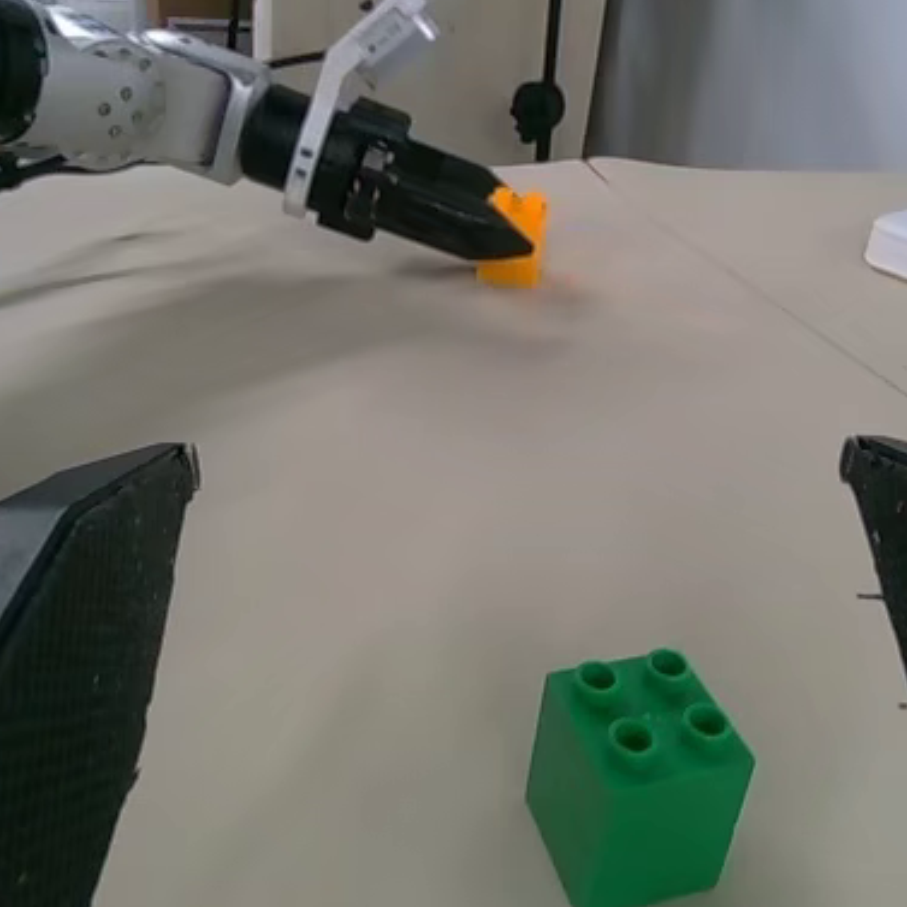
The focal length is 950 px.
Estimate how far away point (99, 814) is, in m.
0.075
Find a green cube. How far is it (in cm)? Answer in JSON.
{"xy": [641, 783], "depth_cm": 16.8}
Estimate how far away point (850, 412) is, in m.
0.384
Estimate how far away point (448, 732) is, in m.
0.224
